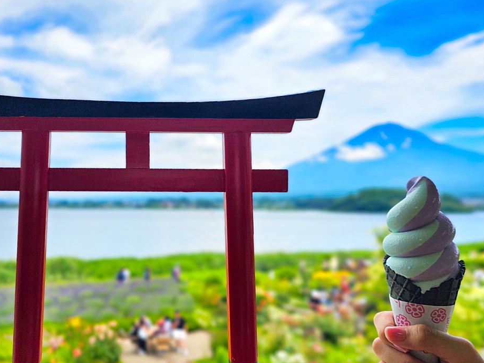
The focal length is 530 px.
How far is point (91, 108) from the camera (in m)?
0.49
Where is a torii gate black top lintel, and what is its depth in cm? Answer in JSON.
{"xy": [138, 111], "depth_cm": 49.0}
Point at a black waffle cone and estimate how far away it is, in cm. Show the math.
Location: (414, 291)
Opposite edges: (387, 285), (457, 290)
Size in pixels = sqrt((457 - 387)^2 + (290 - 285)^2) = 70 px
Actual size: about 5.6 cm
Distance = focal length * actual size / size in pixels = 530 * 5.6 / 70 = 42.4 cm
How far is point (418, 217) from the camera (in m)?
0.41
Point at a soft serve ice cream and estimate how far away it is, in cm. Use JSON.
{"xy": [423, 264], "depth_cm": 40.8}
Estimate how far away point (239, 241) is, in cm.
49.2
